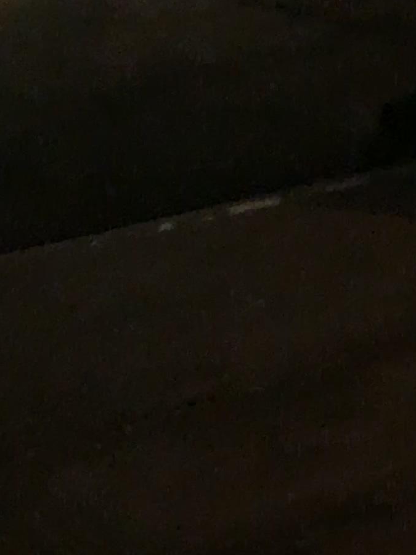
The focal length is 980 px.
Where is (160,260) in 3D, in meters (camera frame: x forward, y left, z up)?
(2.91, 0.14, 0.05)

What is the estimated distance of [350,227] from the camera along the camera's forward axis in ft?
9.97

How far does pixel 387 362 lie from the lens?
93.8 inches

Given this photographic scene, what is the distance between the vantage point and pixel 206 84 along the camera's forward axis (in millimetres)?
4927

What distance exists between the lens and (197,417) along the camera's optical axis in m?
2.23

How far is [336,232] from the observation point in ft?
9.89

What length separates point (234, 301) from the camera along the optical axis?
2.67 m

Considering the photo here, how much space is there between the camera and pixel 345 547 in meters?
1.86

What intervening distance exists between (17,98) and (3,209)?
4.38 feet

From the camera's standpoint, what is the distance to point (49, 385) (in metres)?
2.37

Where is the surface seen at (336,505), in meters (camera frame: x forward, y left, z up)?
(1.96, -0.26, -0.46)

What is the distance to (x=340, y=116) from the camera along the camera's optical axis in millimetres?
4440

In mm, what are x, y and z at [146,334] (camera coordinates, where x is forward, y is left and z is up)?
(2542, 159, -148)
